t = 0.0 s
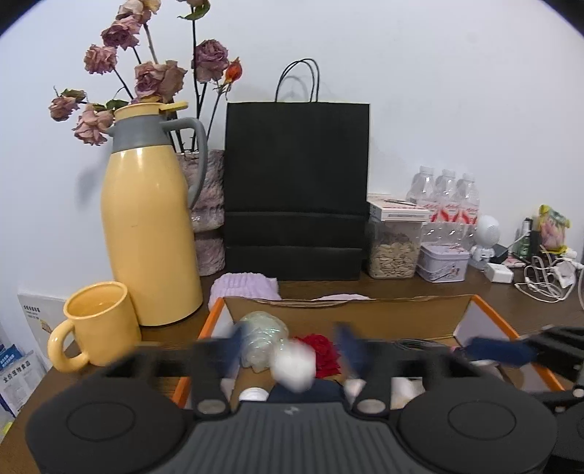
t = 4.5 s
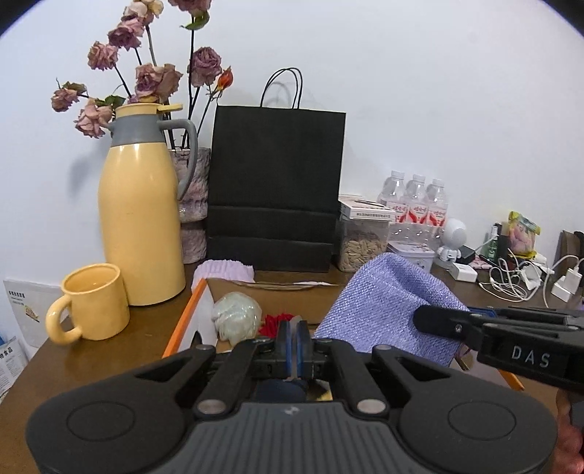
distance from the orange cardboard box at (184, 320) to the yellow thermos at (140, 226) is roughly 182 mm
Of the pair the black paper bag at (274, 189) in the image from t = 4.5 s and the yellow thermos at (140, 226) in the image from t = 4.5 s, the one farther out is the black paper bag.
